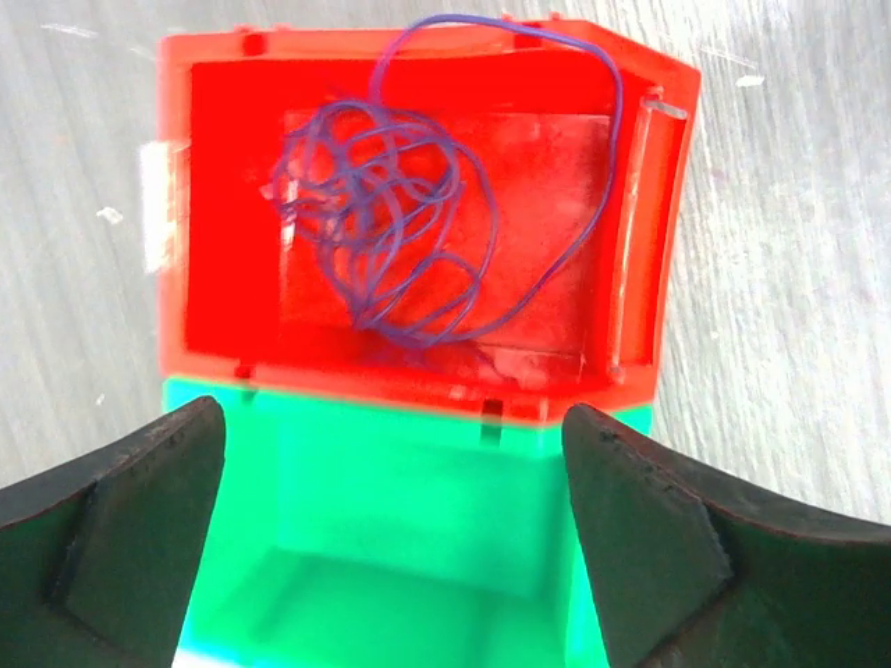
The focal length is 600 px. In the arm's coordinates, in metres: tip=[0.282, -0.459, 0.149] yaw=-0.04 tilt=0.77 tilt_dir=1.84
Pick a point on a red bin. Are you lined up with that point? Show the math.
Red bin: pixel (208, 181)
Spot straight below the gripper: (475, 338)
Offset right in the picture ≈ -0.090 m
Offset up in the picture ≈ 0.064 m
Picture right, in the arm's axes = (cos(yaw), sin(yaw)) = (cos(-0.04), sin(-0.04)) = (0.999, -0.040)
Picture up, in the arm's axes = (-sin(yaw), cos(yaw)) = (0.040, 0.999)
Move = offset right * picture right + offset up * picture up = -0.090 * (0.999, -0.040) + 0.064 * (0.040, 0.999) = (-0.087, 0.068) m
Goal = tip + move = (0.282, -0.459) + (-0.087, 0.068) = (0.195, -0.391) m
Length of the move = sqrt((-0.087)^2 + 0.068^2) = 0.110 m
Lined up (within 0.02 m)? 0.110 >= 0.02, so no
